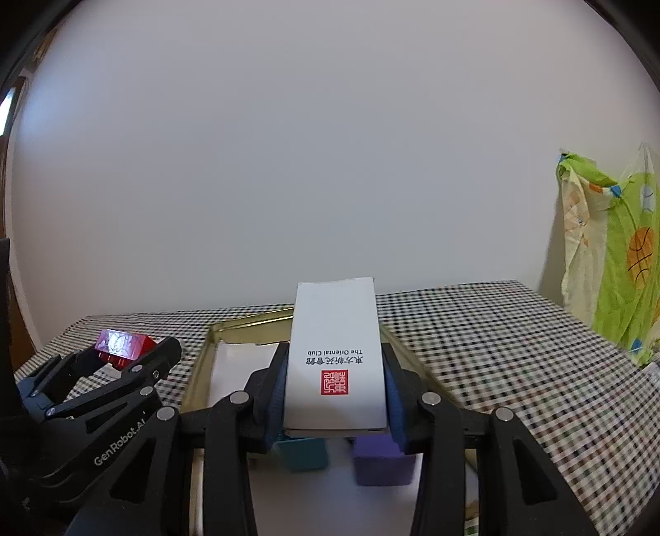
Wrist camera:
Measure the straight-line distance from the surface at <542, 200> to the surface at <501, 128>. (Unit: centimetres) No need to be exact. 18 cm
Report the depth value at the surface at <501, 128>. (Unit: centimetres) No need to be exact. 34 cm
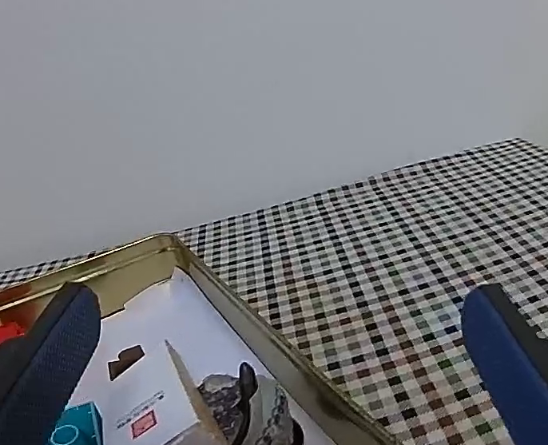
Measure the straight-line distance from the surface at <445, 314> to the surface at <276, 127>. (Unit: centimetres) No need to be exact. 25 cm
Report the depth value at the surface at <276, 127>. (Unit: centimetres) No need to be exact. 45 cm
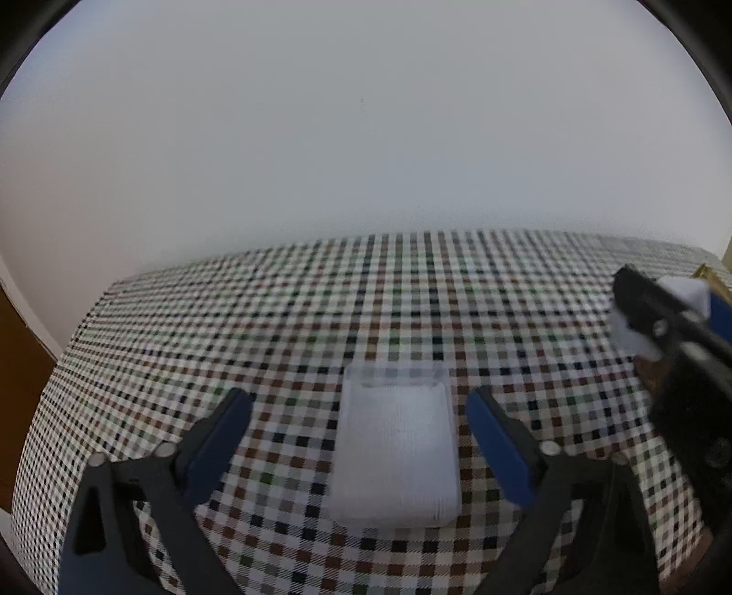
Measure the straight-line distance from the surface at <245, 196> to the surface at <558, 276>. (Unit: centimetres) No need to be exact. 32 cm
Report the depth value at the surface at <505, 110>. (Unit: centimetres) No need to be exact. 18 cm
